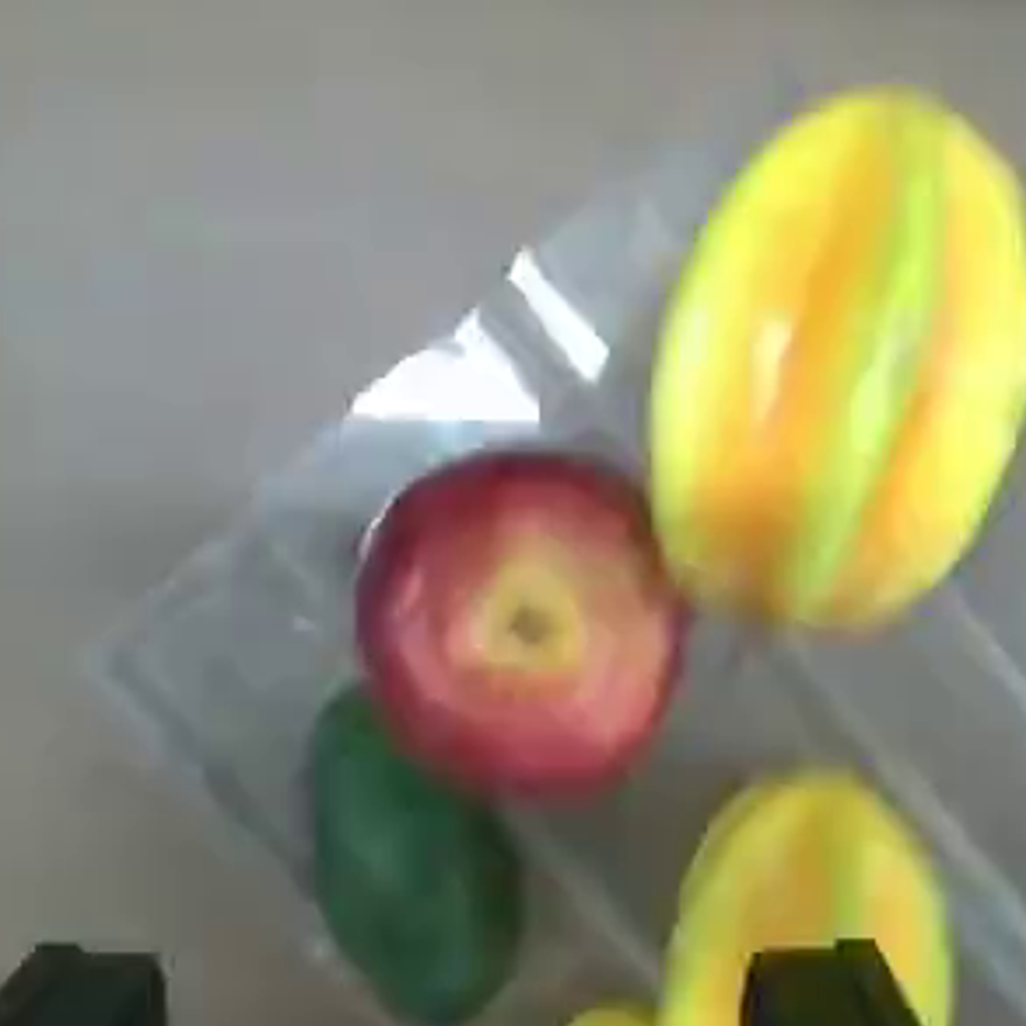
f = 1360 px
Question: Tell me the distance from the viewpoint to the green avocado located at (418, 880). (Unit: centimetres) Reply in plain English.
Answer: The green avocado located at (418, 880) is at a depth of 36.8 centimetres.

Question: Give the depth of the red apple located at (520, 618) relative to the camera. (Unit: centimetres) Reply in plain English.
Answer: The distance from the camera to the red apple located at (520, 618) is 28.7 centimetres.

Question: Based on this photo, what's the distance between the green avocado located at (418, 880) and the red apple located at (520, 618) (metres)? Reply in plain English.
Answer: The direct distance between the green avocado located at (418, 880) and the red apple located at (520, 618) works out to 0.114 metres.

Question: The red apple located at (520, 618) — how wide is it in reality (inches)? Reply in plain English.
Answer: A grasp on the red apple located at (520, 618) requires a jaw opening of about 2.8 inches.

